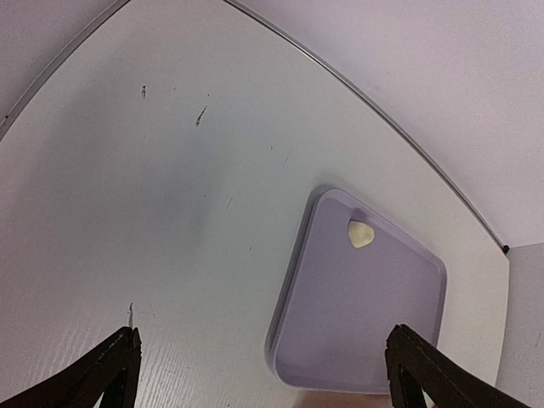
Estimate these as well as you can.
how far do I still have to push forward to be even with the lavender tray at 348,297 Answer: Something like 0.170 m.
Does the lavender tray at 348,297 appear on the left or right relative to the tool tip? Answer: Right, as far as I can tell.
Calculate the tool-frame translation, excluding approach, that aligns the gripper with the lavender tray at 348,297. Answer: You'd move 0.098 m to the right and 0.146 m down.
